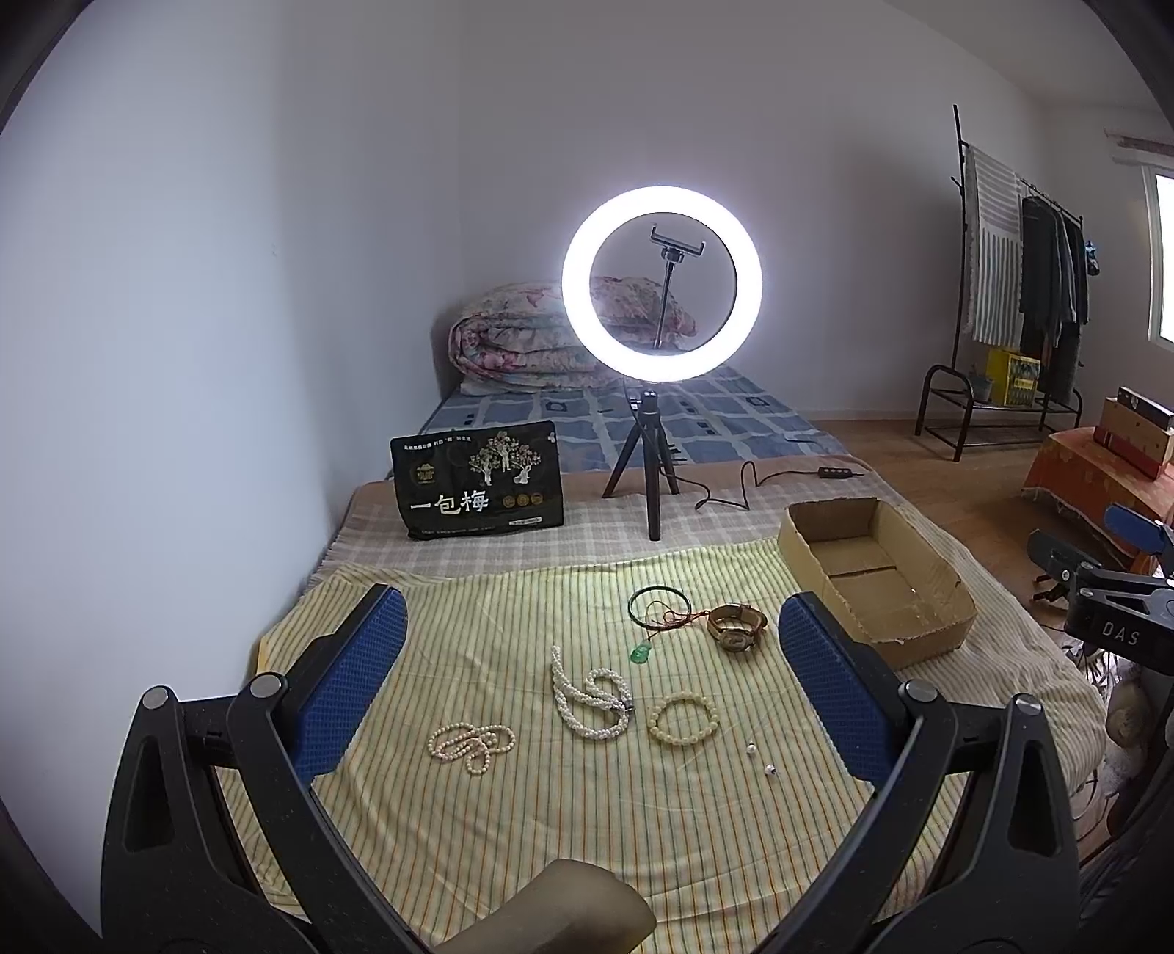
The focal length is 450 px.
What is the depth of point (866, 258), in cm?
164.9
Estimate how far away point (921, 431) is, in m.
1.841
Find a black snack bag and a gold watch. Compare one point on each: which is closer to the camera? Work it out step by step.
Black snack bag: pixel (478, 481), depth ≈ 61.4 cm
Gold watch: pixel (736, 627), depth ≈ 44.9 cm
Depths: 44.9 < 61.4
Answer: gold watch
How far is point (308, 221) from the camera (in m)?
0.504
